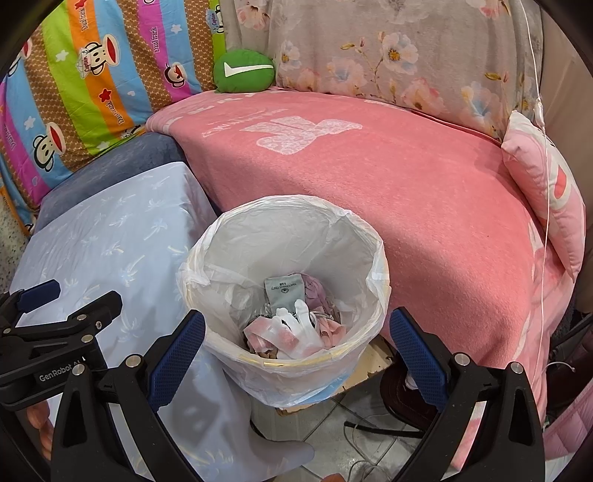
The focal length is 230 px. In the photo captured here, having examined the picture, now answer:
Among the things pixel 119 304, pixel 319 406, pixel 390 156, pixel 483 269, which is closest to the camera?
pixel 119 304

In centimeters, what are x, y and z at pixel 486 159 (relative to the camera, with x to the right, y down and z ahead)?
(48.6, -23.1, 40.9)

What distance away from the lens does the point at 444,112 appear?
58.8cm

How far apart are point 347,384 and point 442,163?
1.556ft

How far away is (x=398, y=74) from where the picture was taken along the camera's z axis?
1.988 ft

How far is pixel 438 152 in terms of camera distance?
0.415 metres

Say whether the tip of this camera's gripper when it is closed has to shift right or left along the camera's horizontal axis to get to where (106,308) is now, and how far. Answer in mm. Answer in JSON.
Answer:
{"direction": "left", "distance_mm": 123}

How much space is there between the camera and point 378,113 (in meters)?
0.608

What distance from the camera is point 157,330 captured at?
0.692 ft

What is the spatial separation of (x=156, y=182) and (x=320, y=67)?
0.884m

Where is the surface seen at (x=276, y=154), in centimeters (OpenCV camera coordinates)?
(-4.0, -17.4, 39.7)

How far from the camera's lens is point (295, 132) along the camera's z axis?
478mm

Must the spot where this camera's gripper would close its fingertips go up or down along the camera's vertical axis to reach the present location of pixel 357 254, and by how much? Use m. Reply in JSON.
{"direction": "up", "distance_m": 0.030}

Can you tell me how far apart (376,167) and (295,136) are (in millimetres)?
197

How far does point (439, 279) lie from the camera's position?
0.805ft

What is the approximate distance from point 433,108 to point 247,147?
695 millimetres

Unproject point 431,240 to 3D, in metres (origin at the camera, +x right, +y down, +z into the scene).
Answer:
(0.164, -0.011, 0.250)

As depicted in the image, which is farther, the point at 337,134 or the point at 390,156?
the point at 337,134

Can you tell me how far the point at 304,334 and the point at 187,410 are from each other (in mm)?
238

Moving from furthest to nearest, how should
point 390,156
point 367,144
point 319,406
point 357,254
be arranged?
point 319,406, point 367,144, point 390,156, point 357,254

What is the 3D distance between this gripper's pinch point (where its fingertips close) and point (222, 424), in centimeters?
14.1

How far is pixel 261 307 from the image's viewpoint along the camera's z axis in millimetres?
440

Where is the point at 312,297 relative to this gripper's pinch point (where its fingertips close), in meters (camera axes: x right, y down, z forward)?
(0.024, 0.049, 0.276)

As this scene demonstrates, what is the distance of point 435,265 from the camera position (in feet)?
0.803

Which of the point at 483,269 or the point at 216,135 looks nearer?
the point at 483,269

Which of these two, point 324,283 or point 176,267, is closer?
point 176,267

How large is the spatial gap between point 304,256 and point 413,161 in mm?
280
